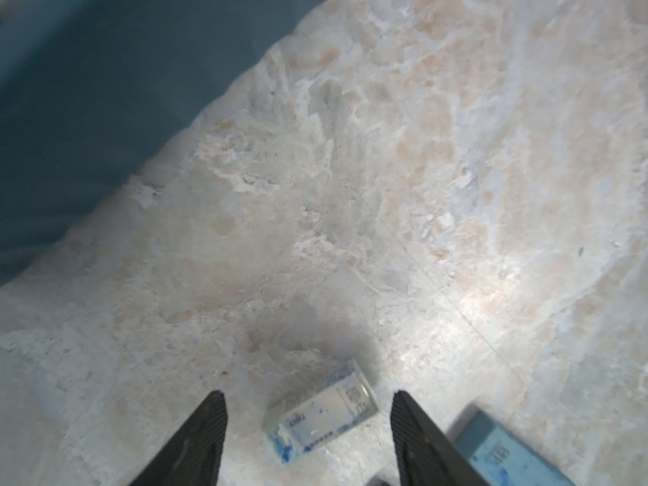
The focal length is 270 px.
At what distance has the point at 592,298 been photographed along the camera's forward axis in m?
0.11

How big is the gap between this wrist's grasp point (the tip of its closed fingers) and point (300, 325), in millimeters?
26

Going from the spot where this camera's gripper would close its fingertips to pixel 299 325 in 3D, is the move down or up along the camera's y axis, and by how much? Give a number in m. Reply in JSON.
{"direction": "up", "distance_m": 0.021}

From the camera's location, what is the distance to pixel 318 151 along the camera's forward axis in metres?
0.10

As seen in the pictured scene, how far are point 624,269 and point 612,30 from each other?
83 millimetres

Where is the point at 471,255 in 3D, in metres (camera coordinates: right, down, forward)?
(0.057, 0.005, 0.109)

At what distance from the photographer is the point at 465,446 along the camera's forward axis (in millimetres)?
109

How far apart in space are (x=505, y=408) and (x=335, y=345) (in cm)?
7.4

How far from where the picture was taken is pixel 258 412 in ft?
0.36

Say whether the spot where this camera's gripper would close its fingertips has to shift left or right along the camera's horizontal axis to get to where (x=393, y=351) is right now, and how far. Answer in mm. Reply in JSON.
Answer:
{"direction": "right", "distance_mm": 32}

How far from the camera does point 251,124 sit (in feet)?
0.34

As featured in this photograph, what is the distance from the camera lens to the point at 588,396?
4.52 inches

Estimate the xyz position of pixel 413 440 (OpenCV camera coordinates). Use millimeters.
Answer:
(24, 51, 76)

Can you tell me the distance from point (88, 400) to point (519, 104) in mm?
202

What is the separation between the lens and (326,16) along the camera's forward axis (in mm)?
101

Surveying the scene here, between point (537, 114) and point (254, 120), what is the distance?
0.346 ft

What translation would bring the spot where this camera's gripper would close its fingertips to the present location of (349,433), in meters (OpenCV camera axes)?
(0.015, 0.022, 0.017)

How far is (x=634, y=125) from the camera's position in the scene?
108mm

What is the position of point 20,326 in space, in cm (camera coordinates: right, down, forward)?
(-12.4, 3.2, 10.4)

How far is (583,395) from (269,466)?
0.13 meters

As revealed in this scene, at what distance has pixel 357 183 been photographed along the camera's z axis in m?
0.10

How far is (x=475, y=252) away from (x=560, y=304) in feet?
0.13
